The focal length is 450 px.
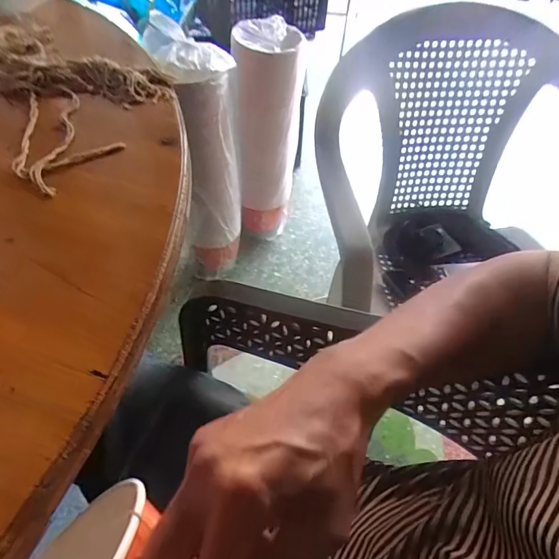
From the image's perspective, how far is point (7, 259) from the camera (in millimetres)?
360

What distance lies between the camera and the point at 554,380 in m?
0.374

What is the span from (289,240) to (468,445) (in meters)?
1.033

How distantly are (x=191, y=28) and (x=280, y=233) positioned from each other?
841 mm

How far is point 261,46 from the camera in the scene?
99.6 cm

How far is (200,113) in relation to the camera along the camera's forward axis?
3.043ft

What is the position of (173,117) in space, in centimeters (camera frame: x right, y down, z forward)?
(-11.5, -17.5, 49.2)

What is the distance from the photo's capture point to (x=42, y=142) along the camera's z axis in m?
0.454

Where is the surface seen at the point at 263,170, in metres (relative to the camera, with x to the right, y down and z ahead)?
(-0.043, -0.290, 1.209)

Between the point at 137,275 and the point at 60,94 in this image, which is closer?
the point at 137,275

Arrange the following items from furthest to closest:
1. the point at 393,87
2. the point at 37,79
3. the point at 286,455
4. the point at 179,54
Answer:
the point at 179,54, the point at 393,87, the point at 37,79, the point at 286,455

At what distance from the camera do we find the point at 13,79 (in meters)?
0.492

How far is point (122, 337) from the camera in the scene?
0.316 metres

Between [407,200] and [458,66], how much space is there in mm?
257

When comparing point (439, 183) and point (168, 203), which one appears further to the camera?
point (439, 183)

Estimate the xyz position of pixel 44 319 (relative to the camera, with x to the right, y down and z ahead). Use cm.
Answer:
(-16.7, 2.8, 32.3)

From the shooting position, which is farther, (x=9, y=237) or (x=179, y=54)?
(x=179, y=54)

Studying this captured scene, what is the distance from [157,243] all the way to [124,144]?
0.484 ft

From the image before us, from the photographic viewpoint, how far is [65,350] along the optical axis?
30.9cm

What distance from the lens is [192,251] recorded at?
1292mm

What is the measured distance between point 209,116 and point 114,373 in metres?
0.751

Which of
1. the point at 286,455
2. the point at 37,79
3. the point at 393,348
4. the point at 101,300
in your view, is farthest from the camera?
the point at 37,79

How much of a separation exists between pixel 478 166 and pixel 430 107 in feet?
0.539
